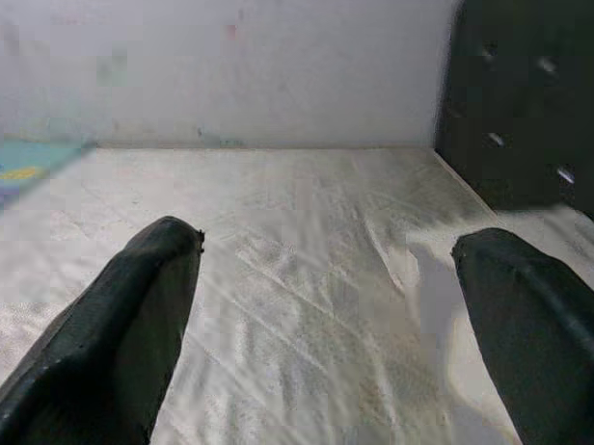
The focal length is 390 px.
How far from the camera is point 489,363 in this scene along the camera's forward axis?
9.0 centimetres

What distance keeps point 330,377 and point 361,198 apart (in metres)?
0.583

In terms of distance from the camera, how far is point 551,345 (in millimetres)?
68

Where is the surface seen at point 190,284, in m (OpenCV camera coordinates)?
(-0.026, 0.015, 0.095)

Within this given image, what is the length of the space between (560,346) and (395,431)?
494 mm

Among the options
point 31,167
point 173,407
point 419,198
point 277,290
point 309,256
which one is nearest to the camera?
point 173,407

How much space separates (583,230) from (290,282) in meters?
0.483

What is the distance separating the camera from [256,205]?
1024 millimetres

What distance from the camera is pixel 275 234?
89.8 centimetres

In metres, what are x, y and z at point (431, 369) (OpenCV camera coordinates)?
(0.196, 0.215, 0.575)

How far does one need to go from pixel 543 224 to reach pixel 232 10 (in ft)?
3.616

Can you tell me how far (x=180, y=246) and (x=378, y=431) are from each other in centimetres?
49.3

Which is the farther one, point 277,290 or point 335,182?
point 335,182

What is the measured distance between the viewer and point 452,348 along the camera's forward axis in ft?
1.551

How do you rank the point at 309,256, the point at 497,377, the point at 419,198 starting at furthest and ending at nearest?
the point at 419,198
the point at 309,256
the point at 497,377

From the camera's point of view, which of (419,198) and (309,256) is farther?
(419,198)

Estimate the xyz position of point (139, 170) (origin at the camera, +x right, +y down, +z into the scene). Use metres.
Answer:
(-0.500, -0.167, 1.251)

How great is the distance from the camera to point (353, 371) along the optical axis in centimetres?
57.0

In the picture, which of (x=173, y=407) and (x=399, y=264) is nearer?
(x=173, y=407)

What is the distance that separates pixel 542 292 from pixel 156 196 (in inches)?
43.43

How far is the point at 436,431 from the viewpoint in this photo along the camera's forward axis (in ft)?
1.616

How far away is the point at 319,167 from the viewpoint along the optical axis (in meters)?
1.257

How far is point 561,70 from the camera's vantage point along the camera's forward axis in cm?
74.4
